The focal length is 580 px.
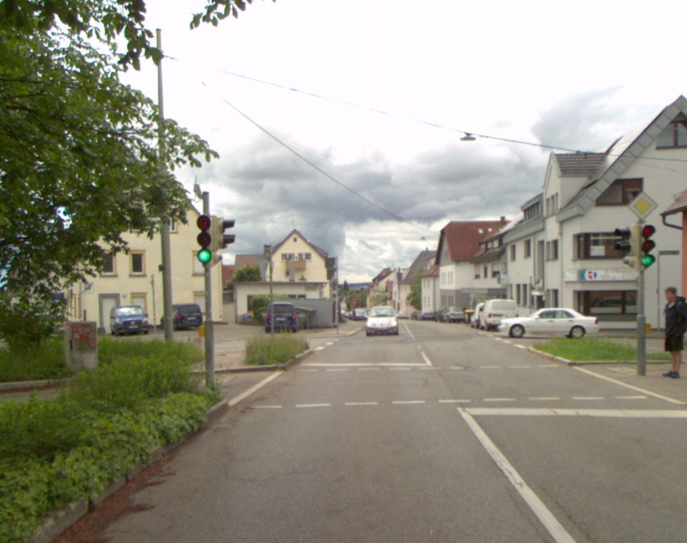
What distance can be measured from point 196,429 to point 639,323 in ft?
94.3

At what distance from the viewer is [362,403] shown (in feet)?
30.1

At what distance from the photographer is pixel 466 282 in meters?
76.5

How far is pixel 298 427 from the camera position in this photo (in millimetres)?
7499

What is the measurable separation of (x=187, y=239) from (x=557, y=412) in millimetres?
39128

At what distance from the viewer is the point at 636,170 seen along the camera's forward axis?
2996 centimetres

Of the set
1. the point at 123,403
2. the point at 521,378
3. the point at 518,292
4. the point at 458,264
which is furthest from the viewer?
the point at 458,264

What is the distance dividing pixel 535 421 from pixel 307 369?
7.31 meters

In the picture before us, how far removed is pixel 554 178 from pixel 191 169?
32.2 metres

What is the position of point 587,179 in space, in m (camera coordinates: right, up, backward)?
(14.03, 5.21, -33.80)

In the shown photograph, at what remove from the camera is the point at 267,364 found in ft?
42.8

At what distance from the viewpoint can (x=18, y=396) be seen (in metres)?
10.7

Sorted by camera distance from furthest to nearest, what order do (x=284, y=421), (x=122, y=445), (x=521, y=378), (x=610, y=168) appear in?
(x=610, y=168), (x=521, y=378), (x=284, y=421), (x=122, y=445)

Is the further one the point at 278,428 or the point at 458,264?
the point at 458,264

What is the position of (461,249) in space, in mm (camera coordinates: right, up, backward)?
(15638, 2697, -77180)

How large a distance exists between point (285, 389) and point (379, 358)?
20.4 feet

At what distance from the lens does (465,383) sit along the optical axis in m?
11.5

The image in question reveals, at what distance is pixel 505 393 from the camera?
10.1 metres

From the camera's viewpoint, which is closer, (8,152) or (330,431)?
(8,152)

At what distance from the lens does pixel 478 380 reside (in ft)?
39.2

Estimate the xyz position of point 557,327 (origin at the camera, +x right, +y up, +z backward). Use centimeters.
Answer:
(984, -264, -2657)

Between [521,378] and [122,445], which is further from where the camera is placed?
[521,378]

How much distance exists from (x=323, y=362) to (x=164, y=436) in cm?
984
